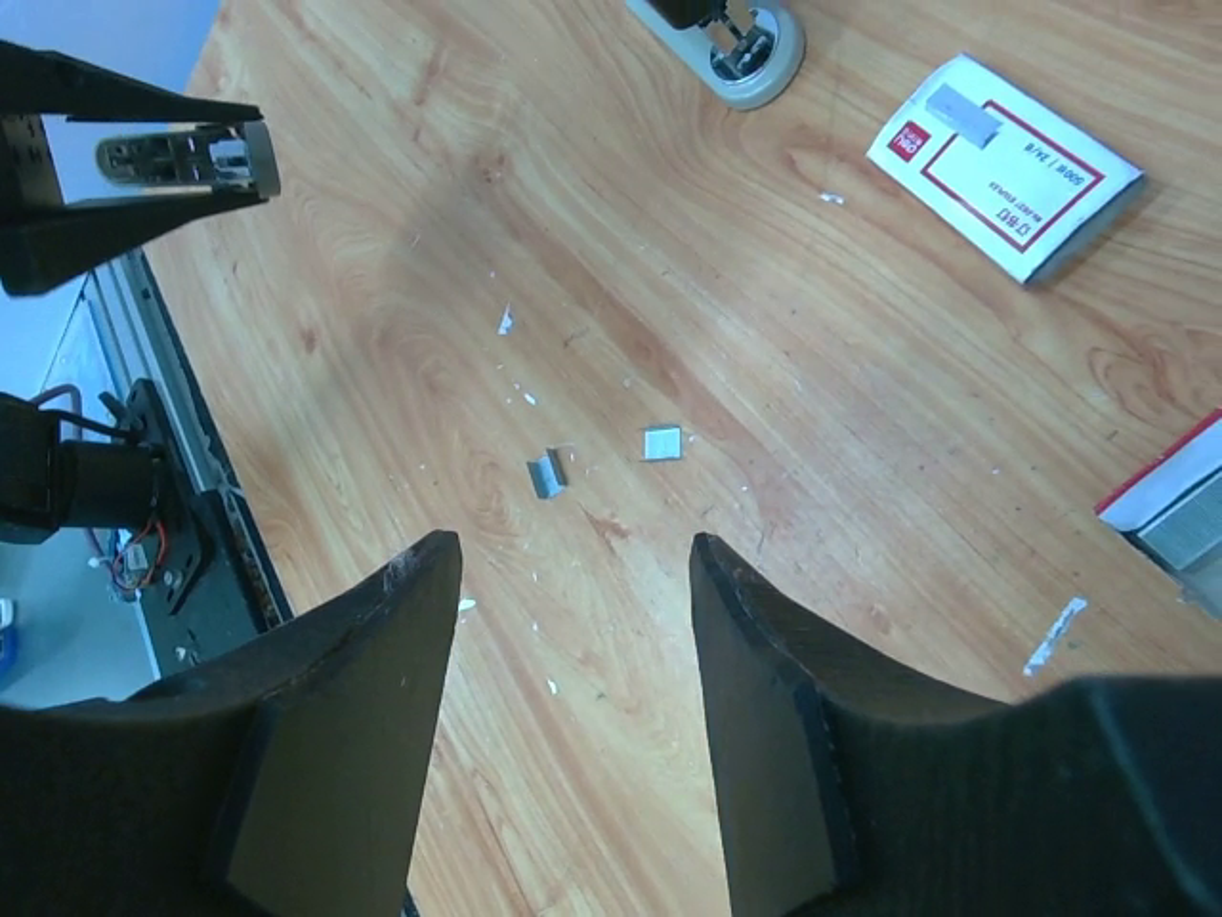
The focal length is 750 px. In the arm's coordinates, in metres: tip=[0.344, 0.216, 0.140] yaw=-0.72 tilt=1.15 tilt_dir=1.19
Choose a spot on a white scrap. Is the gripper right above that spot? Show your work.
White scrap: pixel (1079, 602)
Where the gripper would land: (809, 564)
Offset right in the image ≈ 0.076 m
Offset up in the image ≈ -0.011 m
Image right, in the arm's axes = (cos(yaw), sin(yaw)) = (cos(-0.72), sin(-0.72)) = (0.752, -0.659)
Image up, in the arm's axes = (-sin(yaw), cos(yaw)) = (0.659, 0.752)
Move = offset right · image right + offset up · image up = 0.076 · (0.752, -0.659) + (-0.011) · (0.659, 0.752) = (0.050, -0.058) m
Target = tip + move = (0.344, 0.216) + (0.050, -0.058) = (0.394, 0.158) m
Length of the move = √(0.050² + (-0.058)²) = 0.077 m
Lined up (within 0.02 m)? 0.077 ≥ 0.02, so no
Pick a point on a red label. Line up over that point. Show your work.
Red label: pixel (909, 138)
Where the gripper would land: (809, 564)
Offset right in the image ≈ 0.045 m
Offset up in the image ≈ 0.130 m
Image right, in the arm's axes = (cos(yaw), sin(yaw)) = (cos(-0.72), sin(-0.72)) = (0.752, -0.659)
Image up, in the arm's axes = (-sin(yaw), cos(yaw)) = (0.659, 0.752)
Move = offset right · image right + offset up · image up = 0.045 · (0.752, -0.659) + 0.130 · (0.659, 0.752) = (0.120, 0.068) m
Target = tip + move = (0.344, 0.216) + (0.120, 0.068) = (0.464, 0.284) m
Length of the move = √(0.120² + 0.068²) = 0.138 m
Lined up before the move (within 0.02 m)? 0.138 ≥ 0.02, so no
